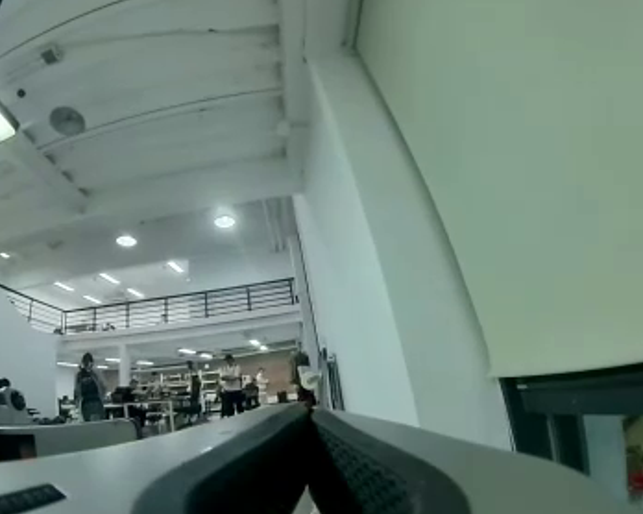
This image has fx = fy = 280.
Of the surface at (163, 104) and the surface at (272, 322), the one sitting further away is the surface at (272, 322).
The range from the camera to the surface at (69, 176) is 1.6 meters.
In this image, the depth of the surface at (239, 176) is roughly 2.0 meters.
Judging by eye, the surface at (109, 368) is 3.5 meters from the camera.
In camera coordinates, the surface at (169, 370) has a depth of 3.6 meters.
